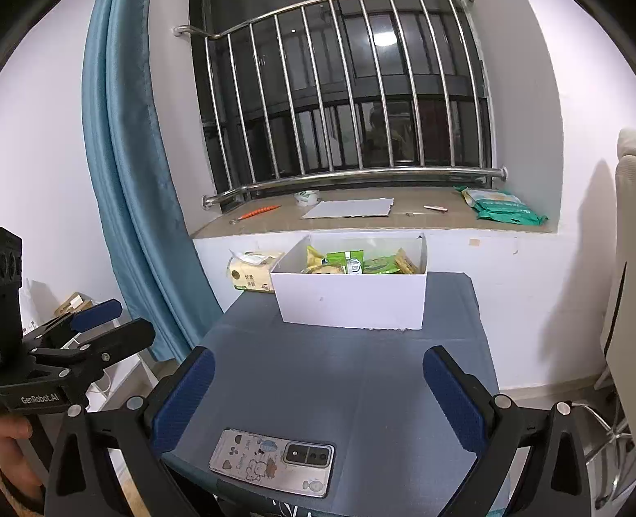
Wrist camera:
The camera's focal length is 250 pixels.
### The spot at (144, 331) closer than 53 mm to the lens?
Nope

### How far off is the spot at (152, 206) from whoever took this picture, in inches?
About 25 in

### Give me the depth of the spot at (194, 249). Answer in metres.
About 0.81 m

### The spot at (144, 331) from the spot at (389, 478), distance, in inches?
About 12 in

